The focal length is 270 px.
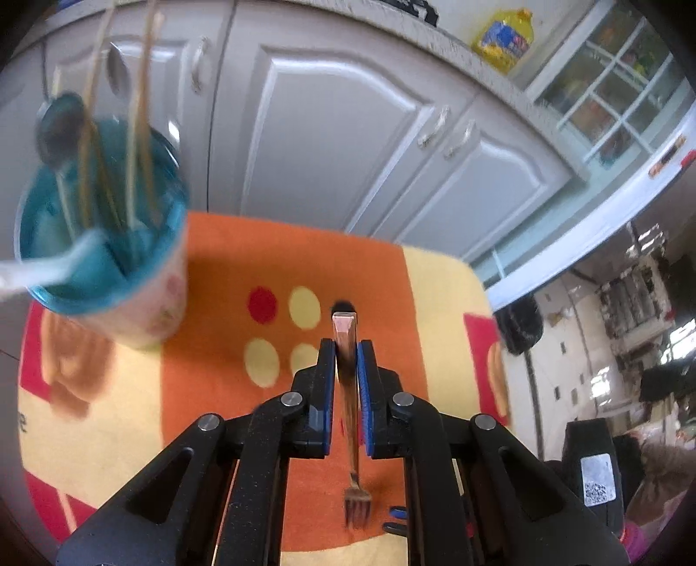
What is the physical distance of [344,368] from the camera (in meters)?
0.118

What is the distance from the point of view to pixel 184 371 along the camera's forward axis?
183 millimetres

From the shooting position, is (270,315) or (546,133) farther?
(546,133)

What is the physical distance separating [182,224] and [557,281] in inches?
97.03

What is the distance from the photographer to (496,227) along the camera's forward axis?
2.433 ft

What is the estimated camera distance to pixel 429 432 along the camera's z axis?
0.065m

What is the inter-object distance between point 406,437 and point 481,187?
0.684 meters

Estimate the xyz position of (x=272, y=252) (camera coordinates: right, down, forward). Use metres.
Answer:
(-0.073, -0.034, 0.267)

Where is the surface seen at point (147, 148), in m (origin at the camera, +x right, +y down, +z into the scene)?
(-0.123, -0.086, 0.118)

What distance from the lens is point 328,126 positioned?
436 mm

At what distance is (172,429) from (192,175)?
20.90 inches

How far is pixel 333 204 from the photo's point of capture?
63.3 centimetres

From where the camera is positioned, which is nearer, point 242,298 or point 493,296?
point 242,298

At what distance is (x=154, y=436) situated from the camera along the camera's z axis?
0.147 m

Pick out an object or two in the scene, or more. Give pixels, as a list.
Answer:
- utensil holder (104, 261)
- dark spoon (58, 131)
- metal fork (350, 436)

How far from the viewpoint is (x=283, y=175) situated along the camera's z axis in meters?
0.537

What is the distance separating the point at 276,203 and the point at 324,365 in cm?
58.2

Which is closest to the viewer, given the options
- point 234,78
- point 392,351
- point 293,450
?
point 293,450
